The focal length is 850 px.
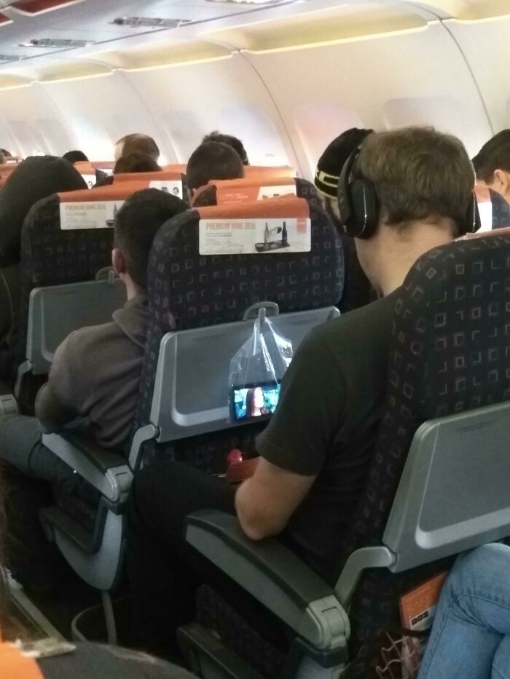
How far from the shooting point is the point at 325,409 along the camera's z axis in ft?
5.26

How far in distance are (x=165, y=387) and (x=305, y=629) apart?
764 millimetres

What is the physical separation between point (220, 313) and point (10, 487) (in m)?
1.20

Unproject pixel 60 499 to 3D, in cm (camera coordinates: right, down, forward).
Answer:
(-61, 50, 265)

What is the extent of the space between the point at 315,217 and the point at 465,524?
0.99 m

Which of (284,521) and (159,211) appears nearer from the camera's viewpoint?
(284,521)

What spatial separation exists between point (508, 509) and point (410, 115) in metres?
4.95

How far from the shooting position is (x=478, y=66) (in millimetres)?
5273

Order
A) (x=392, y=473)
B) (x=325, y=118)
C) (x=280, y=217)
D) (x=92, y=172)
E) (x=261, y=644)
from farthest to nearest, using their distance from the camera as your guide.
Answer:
1. (x=325, y=118)
2. (x=92, y=172)
3. (x=280, y=217)
4. (x=261, y=644)
5. (x=392, y=473)

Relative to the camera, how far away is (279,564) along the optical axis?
5.58ft

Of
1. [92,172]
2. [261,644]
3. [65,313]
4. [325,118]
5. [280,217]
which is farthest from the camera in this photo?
[325,118]

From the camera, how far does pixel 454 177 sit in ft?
5.64

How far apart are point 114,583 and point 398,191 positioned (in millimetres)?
1423

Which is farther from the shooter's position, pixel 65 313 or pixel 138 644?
pixel 65 313

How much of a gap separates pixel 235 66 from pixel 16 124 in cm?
748

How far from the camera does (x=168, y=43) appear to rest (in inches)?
303

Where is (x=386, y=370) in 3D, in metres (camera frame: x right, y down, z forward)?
(0.25, 0.06, 1.61)

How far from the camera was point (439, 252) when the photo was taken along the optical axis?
150cm

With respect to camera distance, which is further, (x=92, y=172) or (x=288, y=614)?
(x=92, y=172)

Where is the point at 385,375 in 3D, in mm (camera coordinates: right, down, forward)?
(249, 69, 1617)

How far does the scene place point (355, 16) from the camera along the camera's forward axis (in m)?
5.72

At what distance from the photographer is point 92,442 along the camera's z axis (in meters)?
2.43

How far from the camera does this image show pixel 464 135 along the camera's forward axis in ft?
18.9
